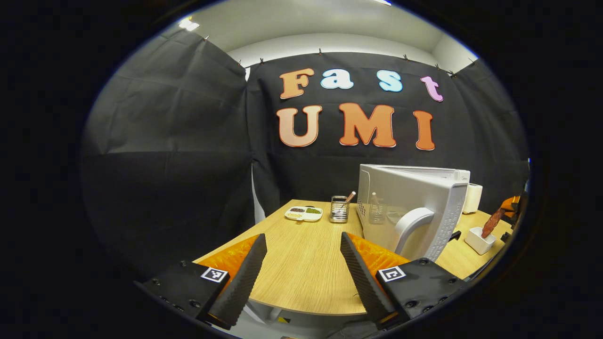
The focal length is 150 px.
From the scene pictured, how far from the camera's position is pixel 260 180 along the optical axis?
1.100 m

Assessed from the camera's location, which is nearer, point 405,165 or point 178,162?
point 178,162

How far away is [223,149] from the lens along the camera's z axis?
2.600ft

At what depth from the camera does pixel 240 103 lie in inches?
38.04

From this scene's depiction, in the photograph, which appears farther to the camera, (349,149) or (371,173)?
(349,149)

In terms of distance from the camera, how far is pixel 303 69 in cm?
96.3

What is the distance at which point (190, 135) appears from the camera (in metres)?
0.574

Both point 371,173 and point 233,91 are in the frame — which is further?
point 233,91

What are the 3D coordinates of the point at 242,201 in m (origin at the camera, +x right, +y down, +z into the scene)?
(-0.393, 0.223, 0.941)

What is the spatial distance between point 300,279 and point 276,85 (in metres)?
1.314

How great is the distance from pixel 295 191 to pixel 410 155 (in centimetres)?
83.1

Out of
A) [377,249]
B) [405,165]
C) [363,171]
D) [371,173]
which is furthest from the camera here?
[405,165]

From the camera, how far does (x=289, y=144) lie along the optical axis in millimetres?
1020

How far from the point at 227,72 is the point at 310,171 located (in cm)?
107.0

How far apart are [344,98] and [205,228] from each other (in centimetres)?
123.9

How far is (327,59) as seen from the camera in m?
0.911

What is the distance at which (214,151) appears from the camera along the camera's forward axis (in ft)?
2.386

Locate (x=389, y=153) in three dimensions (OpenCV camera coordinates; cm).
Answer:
(54.9, -13.0, 82.2)

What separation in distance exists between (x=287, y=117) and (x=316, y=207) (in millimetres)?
714

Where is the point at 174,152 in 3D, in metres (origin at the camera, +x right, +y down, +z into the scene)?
(-0.567, -0.100, 0.493)

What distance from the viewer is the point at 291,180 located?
104.8cm

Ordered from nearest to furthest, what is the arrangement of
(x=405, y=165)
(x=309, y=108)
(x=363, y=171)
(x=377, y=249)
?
(x=377, y=249), (x=363, y=171), (x=405, y=165), (x=309, y=108)

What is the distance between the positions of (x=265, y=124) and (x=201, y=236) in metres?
0.967
